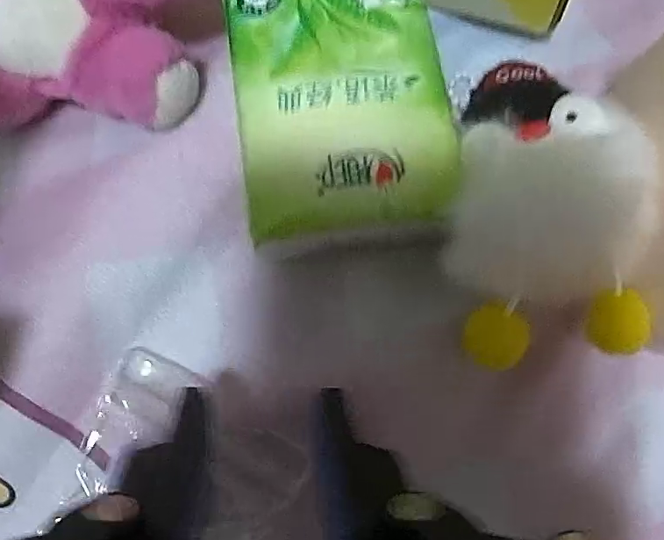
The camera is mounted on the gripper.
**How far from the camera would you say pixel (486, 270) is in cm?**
11.7

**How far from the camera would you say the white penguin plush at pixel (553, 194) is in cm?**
10.7

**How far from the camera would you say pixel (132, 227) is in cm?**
14.4

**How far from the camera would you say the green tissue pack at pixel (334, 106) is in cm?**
12.1

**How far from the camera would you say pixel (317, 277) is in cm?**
13.9

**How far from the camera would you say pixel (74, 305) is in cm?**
13.8

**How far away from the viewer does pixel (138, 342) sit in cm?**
13.7

